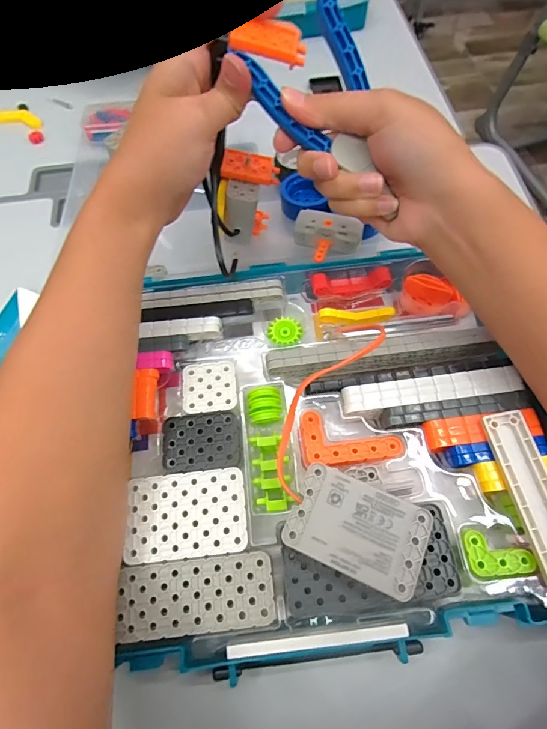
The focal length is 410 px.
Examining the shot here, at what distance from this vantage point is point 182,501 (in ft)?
0.86

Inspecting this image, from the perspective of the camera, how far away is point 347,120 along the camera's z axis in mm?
230

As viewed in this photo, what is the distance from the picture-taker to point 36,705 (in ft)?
0.49

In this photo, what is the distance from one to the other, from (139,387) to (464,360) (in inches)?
9.79

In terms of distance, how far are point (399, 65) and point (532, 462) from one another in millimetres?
500

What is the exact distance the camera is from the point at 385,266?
0.33 meters

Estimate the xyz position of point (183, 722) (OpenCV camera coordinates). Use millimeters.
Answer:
(-54, 215, 245)

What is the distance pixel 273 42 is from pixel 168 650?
0.35 m

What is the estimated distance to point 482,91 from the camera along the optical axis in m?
1.47

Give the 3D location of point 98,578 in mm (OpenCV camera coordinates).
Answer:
(-88, 108, 207)

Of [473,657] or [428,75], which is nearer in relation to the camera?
[473,657]

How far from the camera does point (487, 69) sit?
153.5cm

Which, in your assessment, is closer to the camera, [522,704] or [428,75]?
[522,704]

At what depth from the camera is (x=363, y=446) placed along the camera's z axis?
27.3 centimetres

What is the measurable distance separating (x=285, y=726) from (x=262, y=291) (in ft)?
0.92

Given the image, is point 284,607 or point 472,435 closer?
point 284,607

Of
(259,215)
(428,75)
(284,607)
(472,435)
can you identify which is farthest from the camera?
(428,75)

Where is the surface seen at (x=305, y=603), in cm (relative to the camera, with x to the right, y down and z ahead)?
(1.9, 13.8, 23.6)

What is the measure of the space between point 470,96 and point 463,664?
175.3 cm

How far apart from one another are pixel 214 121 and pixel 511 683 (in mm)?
373

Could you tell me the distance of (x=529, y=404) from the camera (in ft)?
0.90

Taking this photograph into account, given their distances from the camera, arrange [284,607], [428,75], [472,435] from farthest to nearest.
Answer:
[428,75]
[472,435]
[284,607]

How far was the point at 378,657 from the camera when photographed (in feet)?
0.83
